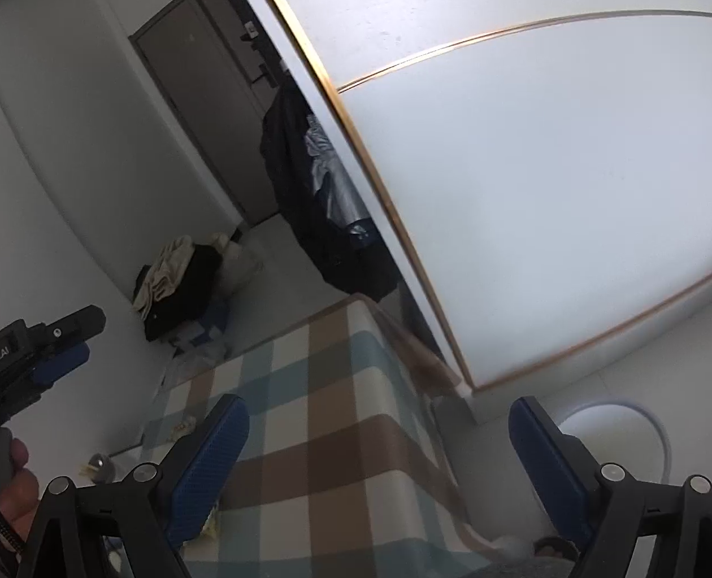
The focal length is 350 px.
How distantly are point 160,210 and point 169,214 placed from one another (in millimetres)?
84

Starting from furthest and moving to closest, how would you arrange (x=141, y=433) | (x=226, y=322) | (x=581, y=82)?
(x=226, y=322) → (x=141, y=433) → (x=581, y=82)

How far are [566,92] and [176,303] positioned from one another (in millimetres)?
1460

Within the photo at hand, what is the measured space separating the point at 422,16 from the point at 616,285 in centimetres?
51.7

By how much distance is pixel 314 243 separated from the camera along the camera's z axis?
0.642 meters

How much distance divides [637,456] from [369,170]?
0.558 meters

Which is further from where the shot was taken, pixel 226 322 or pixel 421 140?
pixel 226 322

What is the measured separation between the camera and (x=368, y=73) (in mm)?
314

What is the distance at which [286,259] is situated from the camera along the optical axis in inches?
75.24

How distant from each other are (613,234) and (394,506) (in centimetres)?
48.4

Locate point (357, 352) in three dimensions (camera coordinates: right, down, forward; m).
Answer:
(0.001, 0.075, 0.404)

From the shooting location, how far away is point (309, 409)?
37.5 centimetres

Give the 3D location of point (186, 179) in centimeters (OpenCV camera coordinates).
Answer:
(-126.3, -80.8, 227.2)

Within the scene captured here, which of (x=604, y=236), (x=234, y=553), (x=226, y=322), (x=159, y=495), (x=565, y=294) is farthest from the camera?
(x=226, y=322)

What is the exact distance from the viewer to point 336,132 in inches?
13.68

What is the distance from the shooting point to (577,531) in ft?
0.174

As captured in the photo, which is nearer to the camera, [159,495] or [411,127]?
[159,495]

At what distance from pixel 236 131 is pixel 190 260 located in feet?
4.559

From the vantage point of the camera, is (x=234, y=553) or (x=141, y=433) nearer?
(x=234, y=553)

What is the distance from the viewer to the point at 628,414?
14.07 inches

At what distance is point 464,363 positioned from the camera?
57.2 cm

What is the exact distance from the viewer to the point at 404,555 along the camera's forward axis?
0.205m

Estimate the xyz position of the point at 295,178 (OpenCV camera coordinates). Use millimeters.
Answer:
(-105, -188, 566)
